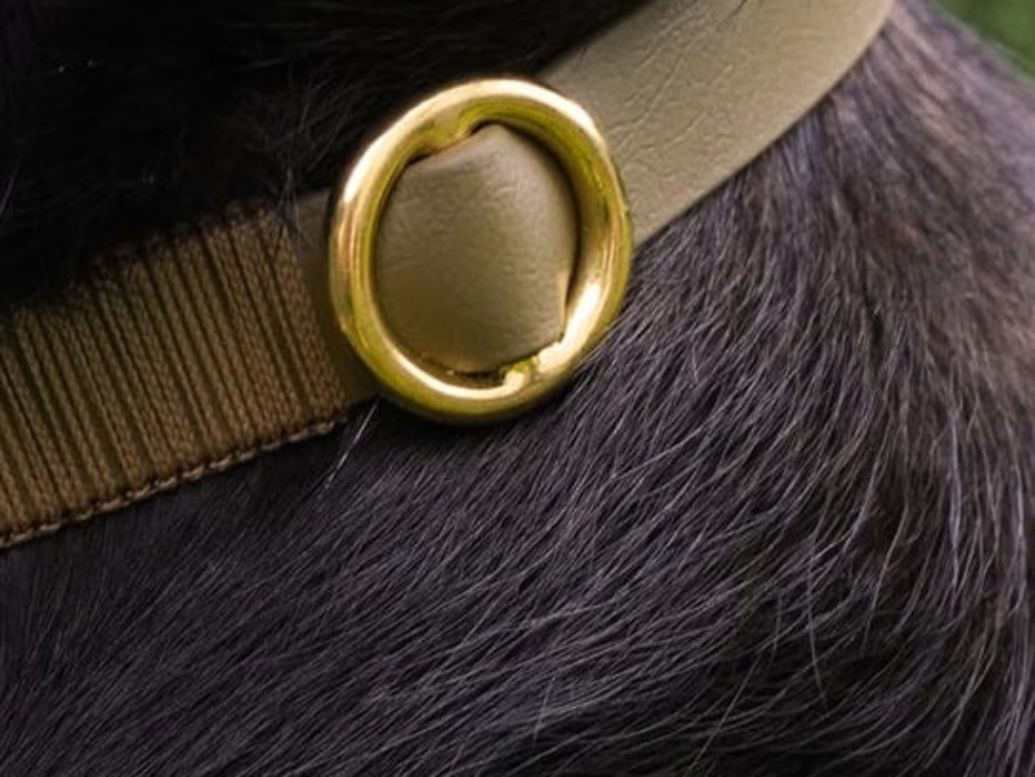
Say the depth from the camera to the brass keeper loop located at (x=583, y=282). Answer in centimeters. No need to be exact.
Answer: Its depth is about 52 centimeters.
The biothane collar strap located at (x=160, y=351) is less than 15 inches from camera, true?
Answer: No
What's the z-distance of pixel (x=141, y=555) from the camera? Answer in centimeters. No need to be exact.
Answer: Close to 53 centimeters.
